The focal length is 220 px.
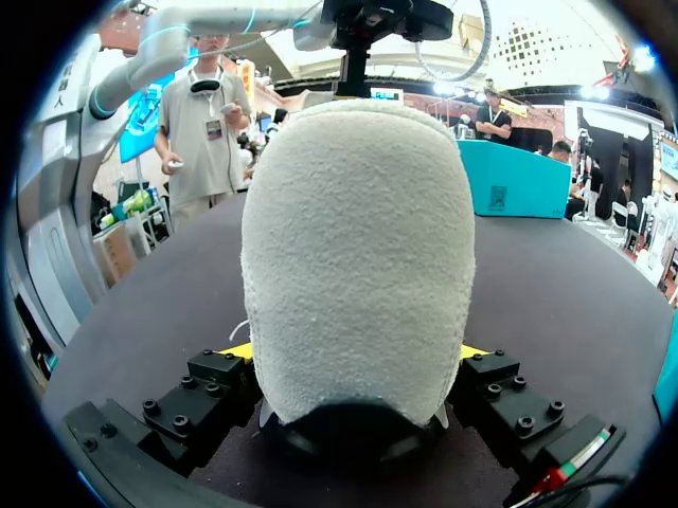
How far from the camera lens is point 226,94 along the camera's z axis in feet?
2.480

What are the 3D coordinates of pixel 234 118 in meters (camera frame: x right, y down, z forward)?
(-0.571, -0.679, 0.790)

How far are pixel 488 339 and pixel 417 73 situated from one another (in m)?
6.948

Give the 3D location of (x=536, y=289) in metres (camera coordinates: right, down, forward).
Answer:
(0.186, 0.030, 0.170)

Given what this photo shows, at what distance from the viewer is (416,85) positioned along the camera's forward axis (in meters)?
4.598

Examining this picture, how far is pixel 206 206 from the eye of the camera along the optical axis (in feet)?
2.644

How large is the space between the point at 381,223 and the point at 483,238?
292 mm

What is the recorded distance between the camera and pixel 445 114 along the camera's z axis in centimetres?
456.2

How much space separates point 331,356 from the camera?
0.164ft

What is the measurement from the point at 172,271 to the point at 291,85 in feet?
22.838

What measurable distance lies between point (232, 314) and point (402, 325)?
16.8cm

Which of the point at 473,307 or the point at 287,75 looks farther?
the point at 287,75

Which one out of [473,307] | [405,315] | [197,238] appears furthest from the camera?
[197,238]

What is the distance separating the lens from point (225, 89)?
0.738 m

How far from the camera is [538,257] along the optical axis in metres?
0.223

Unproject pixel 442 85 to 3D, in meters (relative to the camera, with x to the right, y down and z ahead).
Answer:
(2.363, -4.715, 4.271)

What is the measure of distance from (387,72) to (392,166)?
695.5cm

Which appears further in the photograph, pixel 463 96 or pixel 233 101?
pixel 463 96

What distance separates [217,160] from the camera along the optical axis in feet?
2.603

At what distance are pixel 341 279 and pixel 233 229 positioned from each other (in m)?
0.384

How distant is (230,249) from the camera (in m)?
0.287

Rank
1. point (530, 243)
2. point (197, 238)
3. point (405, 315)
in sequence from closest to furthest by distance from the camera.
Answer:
1. point (405, 315)
2. point (530, 243)
3. point (197, 238)

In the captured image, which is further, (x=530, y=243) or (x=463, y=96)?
(x=463, y=96)
